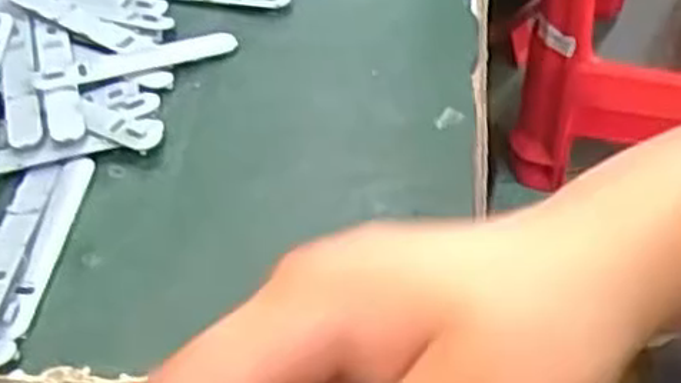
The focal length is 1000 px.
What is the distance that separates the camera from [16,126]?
0.47 m

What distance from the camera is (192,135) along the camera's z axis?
18.20 inches

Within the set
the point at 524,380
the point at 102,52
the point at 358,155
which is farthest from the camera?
the point at 102,52

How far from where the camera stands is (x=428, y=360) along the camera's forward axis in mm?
235

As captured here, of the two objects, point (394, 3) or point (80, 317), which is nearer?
point (80, 317)

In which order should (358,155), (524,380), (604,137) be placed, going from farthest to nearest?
(604,137) > (358,155) > (524,380)

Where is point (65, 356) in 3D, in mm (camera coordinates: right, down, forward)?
(-103, 62, 389)

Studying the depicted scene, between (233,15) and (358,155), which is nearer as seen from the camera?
(358,155)

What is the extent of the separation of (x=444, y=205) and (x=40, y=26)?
0.23 m

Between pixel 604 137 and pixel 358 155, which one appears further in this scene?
pixel 604 137

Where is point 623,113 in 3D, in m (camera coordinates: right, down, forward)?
(0.366, -0.101, 1.272)

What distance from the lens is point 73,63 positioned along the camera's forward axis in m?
0.49

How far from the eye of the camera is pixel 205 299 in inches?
15.78

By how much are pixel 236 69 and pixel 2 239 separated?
13.4 cm

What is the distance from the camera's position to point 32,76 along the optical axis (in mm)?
485

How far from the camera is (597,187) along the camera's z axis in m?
0.29

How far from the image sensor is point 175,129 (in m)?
0.46

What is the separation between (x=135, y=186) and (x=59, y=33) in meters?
0.11

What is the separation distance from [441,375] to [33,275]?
23.2cm

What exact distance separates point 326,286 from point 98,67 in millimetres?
283

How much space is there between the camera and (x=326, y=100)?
46.8 centimetres

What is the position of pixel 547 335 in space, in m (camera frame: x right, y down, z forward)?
(0.051, 0.035, 0.241)

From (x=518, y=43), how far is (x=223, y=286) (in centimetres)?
115.5
